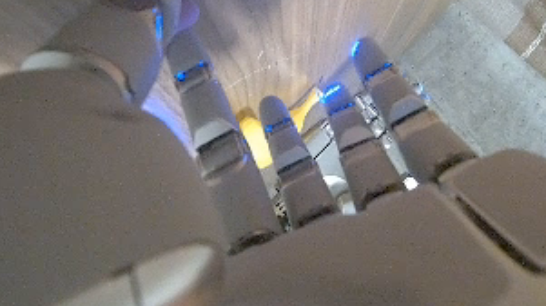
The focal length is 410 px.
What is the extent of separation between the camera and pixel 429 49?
2.955 feet

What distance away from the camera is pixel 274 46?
10.15 inches

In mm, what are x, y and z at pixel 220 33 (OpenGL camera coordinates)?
(-24, 53, -194)

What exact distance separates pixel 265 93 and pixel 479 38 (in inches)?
29.30

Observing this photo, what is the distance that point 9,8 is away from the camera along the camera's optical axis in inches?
4.12

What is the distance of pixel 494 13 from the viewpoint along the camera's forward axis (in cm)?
78.0

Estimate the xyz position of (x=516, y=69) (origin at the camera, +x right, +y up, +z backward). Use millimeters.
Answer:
(546, 172, -850)

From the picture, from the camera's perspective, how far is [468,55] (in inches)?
34.46

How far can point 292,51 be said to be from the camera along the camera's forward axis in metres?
0.30

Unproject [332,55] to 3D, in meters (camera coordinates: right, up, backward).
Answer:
(0.062, 0.092, -0.400)

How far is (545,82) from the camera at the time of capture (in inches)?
33.07

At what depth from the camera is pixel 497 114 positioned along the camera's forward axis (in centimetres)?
86.4

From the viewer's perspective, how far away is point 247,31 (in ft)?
0.70
